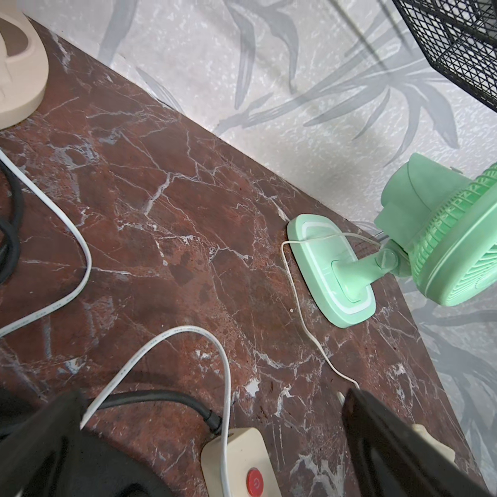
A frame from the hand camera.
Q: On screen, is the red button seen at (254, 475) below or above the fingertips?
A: below
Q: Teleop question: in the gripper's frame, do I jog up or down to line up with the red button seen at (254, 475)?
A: down
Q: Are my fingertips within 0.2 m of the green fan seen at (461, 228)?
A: nope
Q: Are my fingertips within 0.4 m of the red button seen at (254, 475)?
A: yep
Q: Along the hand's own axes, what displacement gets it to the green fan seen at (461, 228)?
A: 0.256 m right, 0.026 m down, 0.202 m forward
